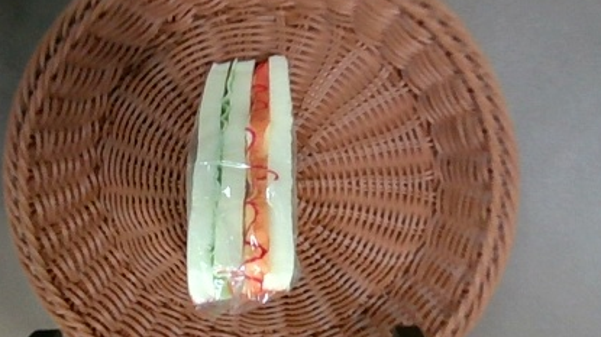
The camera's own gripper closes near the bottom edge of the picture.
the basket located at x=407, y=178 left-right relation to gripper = right
